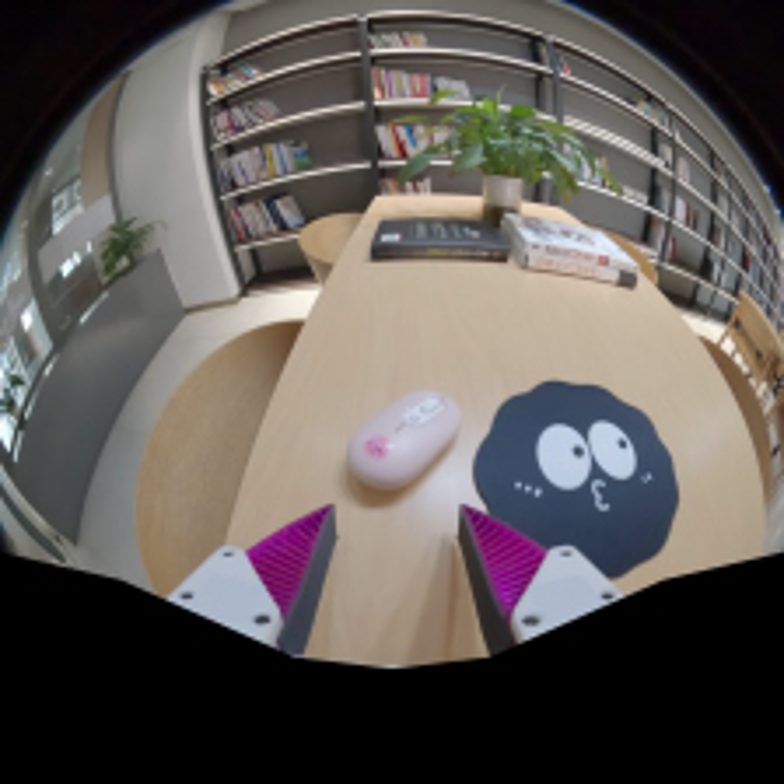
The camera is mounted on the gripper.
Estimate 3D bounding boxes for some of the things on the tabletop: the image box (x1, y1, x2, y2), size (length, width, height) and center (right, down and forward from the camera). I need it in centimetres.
1. pink computer mouse: [350, 392, 462, 490], [9.8, 5.3, 3.6], [1.3, 3.9, 23.8] cm

